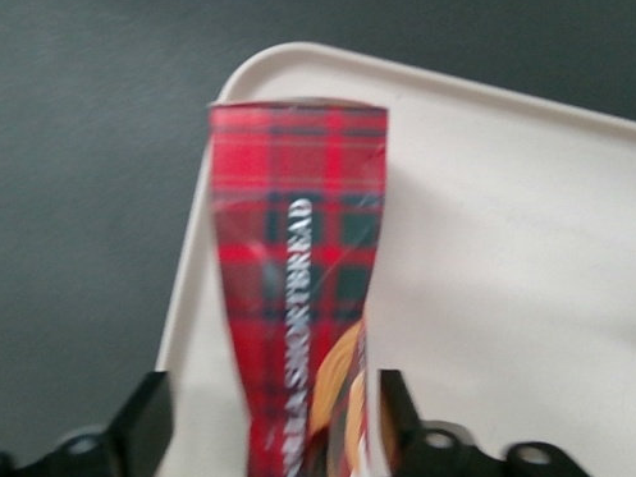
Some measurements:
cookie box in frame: Yes.
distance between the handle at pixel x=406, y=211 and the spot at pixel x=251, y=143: Can't see any handle.
